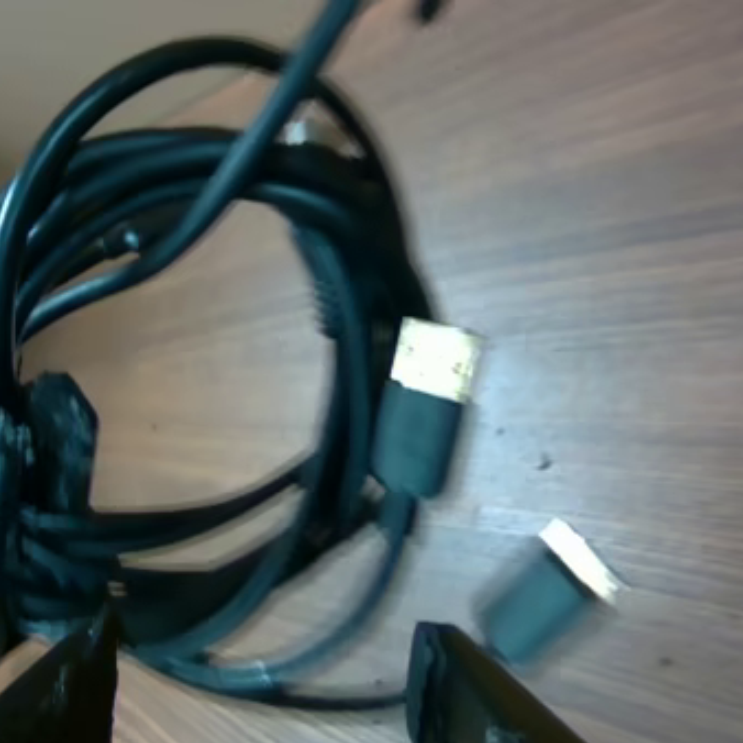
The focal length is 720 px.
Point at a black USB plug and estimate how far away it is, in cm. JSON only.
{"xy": [438, 350], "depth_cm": 13.7}
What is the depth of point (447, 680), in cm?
8.0
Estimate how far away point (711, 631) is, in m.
0.303
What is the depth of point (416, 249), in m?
0.470
